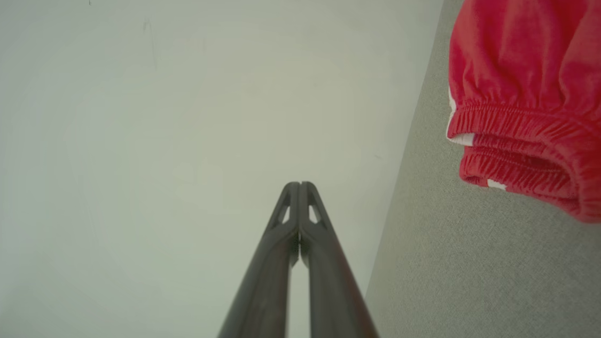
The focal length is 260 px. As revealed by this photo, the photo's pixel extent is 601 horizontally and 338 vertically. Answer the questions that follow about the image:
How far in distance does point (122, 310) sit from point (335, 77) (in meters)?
0.981

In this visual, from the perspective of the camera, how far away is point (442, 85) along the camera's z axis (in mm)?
334

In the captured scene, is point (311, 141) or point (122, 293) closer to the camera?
point (311, 141)

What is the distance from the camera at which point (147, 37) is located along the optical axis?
1.692 feet

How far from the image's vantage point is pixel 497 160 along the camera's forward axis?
14.9 cm

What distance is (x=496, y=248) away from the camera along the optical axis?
20.4 centimetres

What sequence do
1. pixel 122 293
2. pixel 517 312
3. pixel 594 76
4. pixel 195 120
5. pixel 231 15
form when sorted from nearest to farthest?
pixel 594 76 < pixel 517 312 < pixel 231 15 < pixel 195 120 < pixel 122 293

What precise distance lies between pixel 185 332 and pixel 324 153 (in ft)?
2.621

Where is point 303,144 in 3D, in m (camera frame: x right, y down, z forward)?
(0.007, -0.056, 0.596)

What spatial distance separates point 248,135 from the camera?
1.940 ft

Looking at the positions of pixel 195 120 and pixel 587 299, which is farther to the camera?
pixel 195 120

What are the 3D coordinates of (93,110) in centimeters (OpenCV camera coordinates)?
(-44.8, -12.7, 57.5)

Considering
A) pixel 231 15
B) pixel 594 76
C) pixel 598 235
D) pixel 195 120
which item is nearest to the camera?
pixel 594 76

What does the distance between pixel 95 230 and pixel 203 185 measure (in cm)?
34.0

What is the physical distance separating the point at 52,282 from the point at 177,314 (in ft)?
1.268

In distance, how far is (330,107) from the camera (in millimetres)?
560

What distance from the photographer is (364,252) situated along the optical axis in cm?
71.5

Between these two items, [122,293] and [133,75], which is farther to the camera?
[122,293]

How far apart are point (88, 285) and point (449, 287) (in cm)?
101.0

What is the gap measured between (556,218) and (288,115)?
0.480 metres

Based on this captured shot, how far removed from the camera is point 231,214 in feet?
2.201

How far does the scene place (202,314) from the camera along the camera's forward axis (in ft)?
2.728

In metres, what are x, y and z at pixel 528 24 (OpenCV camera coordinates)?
(0.110, -0.070, 0.121)
